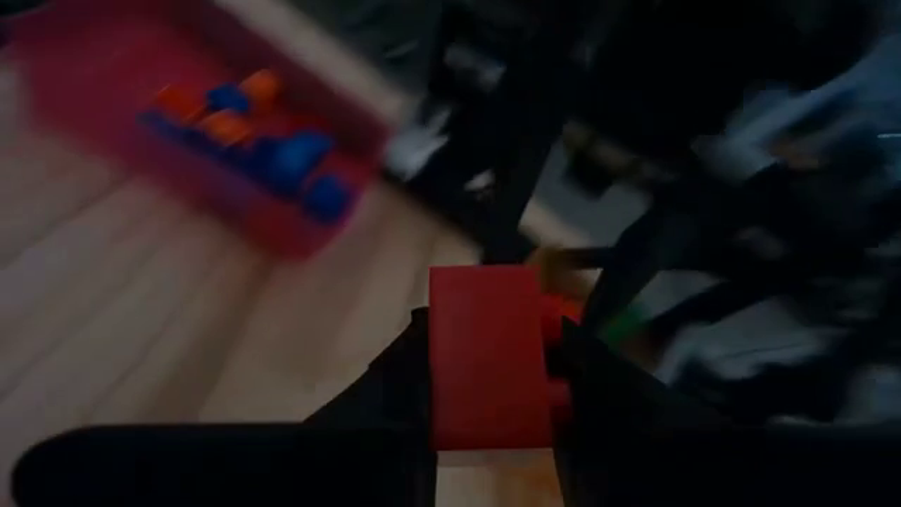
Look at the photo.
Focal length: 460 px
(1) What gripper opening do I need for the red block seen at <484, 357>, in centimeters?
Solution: In reality, the red block seen at <484, 357> is 1.9 centimeters wide.
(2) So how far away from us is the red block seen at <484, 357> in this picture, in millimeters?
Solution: The estimated depth of the red block seen at <484, 357> from the camera is 76 millimeters.
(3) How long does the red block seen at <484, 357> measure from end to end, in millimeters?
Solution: The span of the red block seen at <484, 357> along its longest direction is 31 millimeters.
